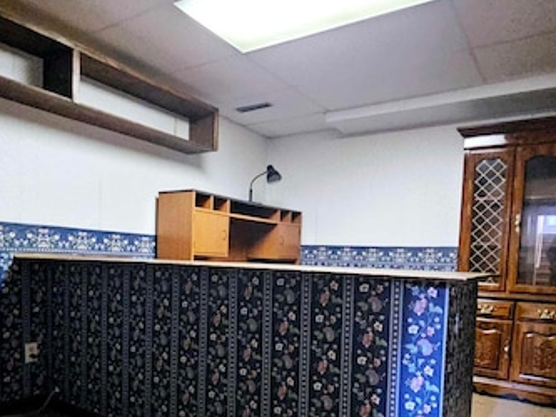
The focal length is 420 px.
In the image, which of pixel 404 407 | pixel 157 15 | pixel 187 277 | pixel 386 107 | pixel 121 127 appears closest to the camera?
pixel 404 407

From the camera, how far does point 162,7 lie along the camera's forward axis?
2428 millimetres

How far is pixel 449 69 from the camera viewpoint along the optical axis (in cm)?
298

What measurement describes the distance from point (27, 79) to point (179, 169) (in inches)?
49.8

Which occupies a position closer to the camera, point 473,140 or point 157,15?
point 157,15

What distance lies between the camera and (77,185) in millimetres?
2844

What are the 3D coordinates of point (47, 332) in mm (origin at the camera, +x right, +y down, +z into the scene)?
(-1436, 787, 2523)

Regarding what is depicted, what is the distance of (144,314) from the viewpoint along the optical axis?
6.76ft

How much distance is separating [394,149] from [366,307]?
9.13ft

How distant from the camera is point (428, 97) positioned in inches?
135

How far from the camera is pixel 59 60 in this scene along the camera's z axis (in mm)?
2630

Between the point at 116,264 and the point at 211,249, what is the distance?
1.20m

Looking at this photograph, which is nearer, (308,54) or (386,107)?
(308,54)

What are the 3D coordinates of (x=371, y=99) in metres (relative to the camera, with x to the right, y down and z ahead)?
(0.74, -0.81, 3.56)

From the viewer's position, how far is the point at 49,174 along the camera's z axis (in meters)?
2.69

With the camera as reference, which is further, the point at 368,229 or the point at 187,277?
the point at 368,229

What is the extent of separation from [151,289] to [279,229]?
2266mm

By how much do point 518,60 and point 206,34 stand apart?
1918mm

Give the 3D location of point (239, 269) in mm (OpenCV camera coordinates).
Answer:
(-159, 264, 1713)

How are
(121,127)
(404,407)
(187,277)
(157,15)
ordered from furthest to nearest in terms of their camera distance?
(121,127) → (157,15) → (187,277) → (404,407)

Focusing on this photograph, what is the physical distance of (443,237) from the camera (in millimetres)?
3634

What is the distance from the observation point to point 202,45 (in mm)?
2800

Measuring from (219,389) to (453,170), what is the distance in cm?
283
